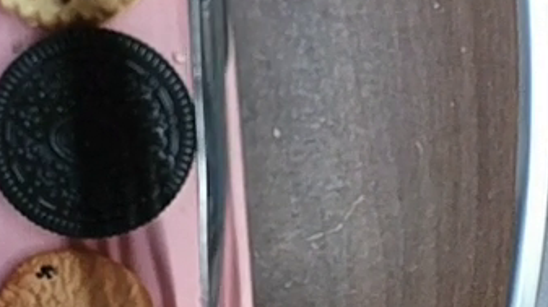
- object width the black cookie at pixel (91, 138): 45 mm.
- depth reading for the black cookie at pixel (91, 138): 114 mm.
